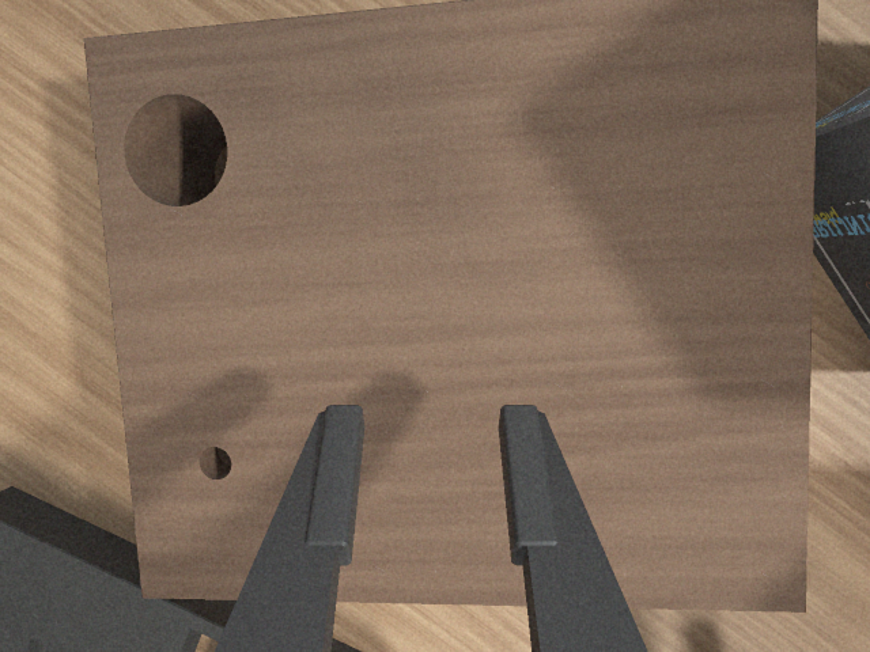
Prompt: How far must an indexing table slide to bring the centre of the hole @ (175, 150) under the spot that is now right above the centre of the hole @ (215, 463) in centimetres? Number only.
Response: 8.6

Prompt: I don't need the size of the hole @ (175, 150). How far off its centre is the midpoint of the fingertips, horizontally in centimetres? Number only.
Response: 9.5

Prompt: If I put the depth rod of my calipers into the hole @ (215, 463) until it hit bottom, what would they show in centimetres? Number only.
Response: 1.1

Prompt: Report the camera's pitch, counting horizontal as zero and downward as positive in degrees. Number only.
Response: 81

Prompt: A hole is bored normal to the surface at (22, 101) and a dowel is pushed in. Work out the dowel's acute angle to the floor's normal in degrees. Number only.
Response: 0

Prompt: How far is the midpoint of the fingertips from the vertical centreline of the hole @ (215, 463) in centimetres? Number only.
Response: 6.9

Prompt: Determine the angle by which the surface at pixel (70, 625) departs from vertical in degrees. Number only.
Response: 90

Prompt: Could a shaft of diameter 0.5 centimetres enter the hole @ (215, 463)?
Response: Yes

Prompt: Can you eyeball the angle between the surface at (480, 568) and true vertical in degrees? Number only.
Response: 90

